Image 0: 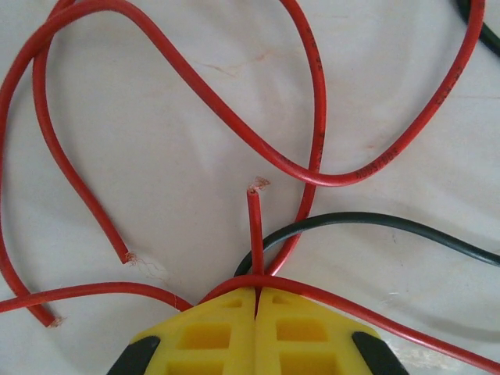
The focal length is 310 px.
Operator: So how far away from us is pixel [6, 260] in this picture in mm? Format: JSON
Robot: {"value_mm": 89}
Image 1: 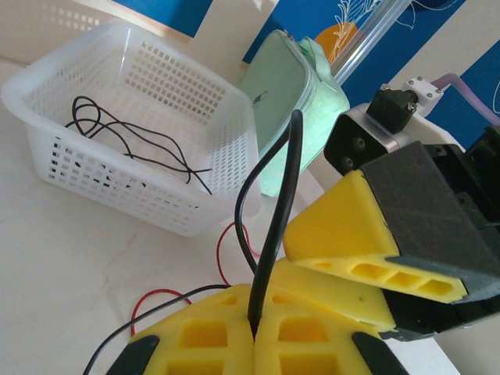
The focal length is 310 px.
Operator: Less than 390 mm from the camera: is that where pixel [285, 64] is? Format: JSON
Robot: {"value": false}
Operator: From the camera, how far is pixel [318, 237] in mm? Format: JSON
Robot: {"value_mm": 107}
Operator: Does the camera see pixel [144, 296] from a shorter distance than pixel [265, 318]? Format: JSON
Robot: {"value": false}
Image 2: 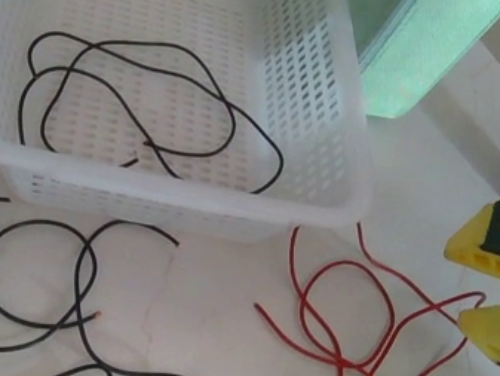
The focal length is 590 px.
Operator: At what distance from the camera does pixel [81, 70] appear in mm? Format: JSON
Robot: {"value_mm": 460}
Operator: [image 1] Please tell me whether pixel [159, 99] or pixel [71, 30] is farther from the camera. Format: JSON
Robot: {"value": "pixel [159, 99]"}
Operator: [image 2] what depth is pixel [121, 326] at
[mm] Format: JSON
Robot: {"value_mm": 381}
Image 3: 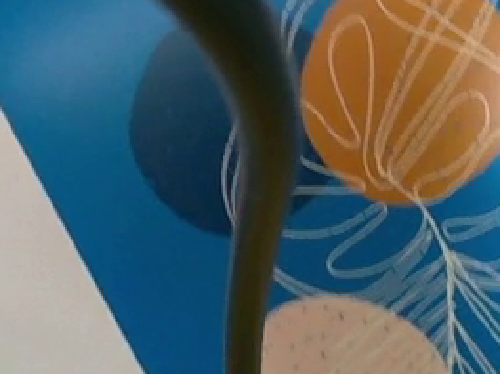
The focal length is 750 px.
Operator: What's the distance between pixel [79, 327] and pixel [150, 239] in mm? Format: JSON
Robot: {"value_mm": 85}
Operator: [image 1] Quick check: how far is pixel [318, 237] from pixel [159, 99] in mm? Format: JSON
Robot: {"value_mm": 528}
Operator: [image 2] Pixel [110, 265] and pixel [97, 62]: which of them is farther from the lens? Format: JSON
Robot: {"value": "pixel [97, 62]"}
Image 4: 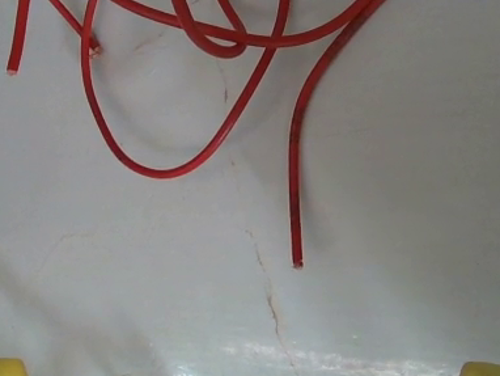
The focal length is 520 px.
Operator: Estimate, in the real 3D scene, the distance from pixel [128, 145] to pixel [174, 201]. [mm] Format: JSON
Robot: {"value_mm": 30}
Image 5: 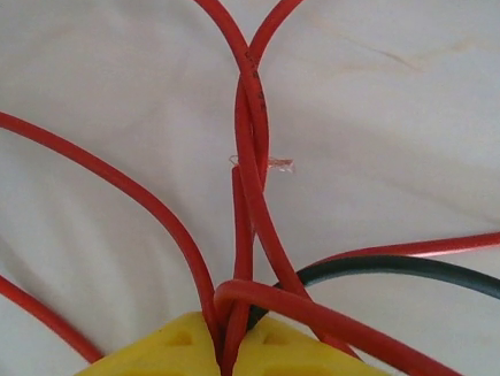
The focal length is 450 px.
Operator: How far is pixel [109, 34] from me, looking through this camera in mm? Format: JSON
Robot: {"value_mm": 103}
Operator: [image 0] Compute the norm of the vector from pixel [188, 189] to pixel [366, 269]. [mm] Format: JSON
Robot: {"value_mm": 53}
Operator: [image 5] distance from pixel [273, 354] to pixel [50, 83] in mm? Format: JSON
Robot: {"value_mm": 78}
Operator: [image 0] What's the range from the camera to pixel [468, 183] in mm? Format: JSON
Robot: {"value_mm": 79}
